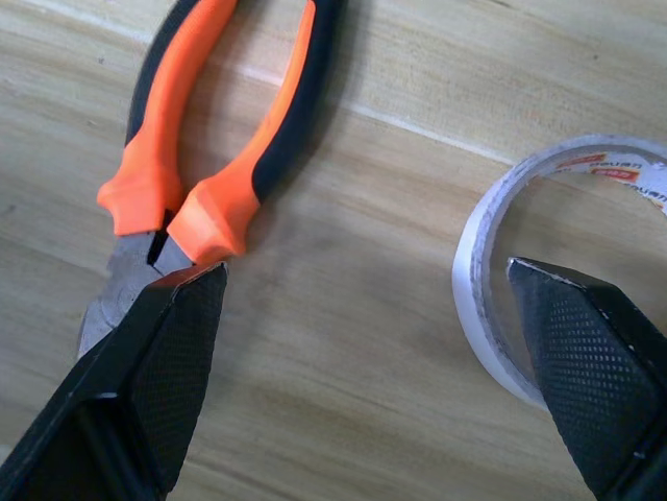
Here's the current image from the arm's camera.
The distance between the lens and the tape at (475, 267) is 0.116 m.
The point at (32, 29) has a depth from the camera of 0.145 m.
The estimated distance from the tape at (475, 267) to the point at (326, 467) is 0.078 m.
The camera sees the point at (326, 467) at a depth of 0.130 m.
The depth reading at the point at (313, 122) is 0.132 m.
